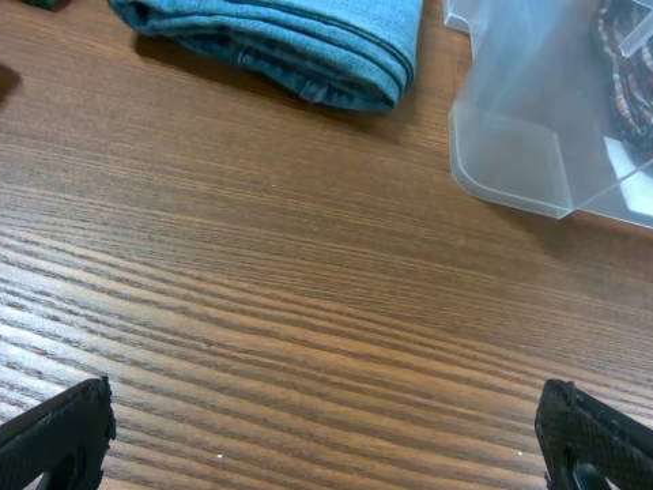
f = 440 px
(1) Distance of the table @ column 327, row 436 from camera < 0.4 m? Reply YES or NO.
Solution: YES
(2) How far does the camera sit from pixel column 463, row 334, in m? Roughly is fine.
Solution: 0.21 m
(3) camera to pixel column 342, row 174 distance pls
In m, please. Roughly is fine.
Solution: 0.25 m
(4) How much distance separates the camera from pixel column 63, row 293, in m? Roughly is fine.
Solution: 0.18 m
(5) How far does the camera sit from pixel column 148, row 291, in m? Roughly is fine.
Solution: 0.19 m
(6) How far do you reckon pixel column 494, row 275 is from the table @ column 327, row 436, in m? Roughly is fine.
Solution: 0.12 m
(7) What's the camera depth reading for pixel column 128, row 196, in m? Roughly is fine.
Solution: 0.21 m
